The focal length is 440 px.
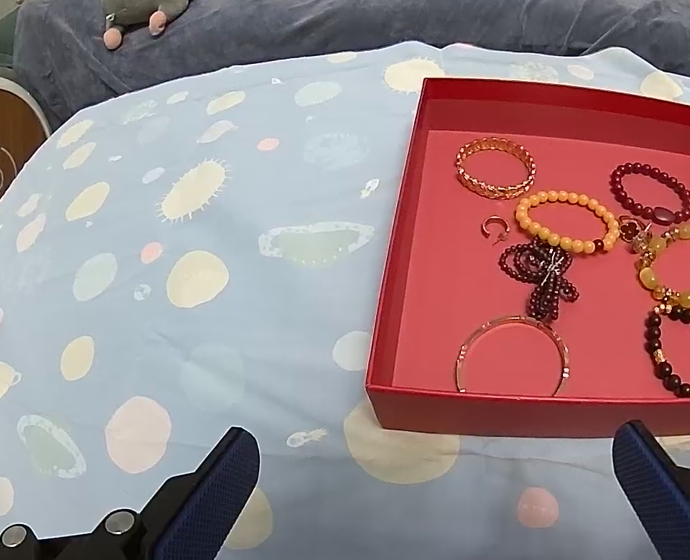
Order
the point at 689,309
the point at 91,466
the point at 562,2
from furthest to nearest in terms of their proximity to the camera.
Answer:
1. the point at 562,2
2. the point at 91,466
3. the point at 689,309

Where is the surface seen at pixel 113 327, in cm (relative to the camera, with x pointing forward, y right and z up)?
(27.4, -16.1, -3.0)

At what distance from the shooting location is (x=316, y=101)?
395mm

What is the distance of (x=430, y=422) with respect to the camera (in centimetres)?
18.3

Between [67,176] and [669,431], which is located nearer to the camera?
[669,431]

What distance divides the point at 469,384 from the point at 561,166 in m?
0.186

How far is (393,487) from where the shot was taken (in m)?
0.183

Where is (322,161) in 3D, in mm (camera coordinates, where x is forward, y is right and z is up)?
(333, -20, 90)

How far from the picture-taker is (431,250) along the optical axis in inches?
10.19

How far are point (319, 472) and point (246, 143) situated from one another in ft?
0.927

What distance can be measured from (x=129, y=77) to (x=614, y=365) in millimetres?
1104

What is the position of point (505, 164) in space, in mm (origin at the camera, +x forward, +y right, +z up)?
(297, 114, 85)

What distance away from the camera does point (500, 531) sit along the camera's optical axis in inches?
6.33

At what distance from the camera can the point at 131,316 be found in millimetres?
276

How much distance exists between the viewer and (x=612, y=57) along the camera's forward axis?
378mm

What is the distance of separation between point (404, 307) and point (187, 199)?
204 mm

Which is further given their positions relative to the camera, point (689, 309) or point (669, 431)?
point (689, 309)

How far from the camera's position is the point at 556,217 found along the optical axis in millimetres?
259

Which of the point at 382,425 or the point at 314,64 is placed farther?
the point at 314,64

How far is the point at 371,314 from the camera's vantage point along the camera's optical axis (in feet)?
0.792

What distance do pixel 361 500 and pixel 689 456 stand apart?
0.534 ft

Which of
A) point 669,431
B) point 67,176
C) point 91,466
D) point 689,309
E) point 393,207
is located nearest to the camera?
point 669,431

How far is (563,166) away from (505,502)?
0.237m
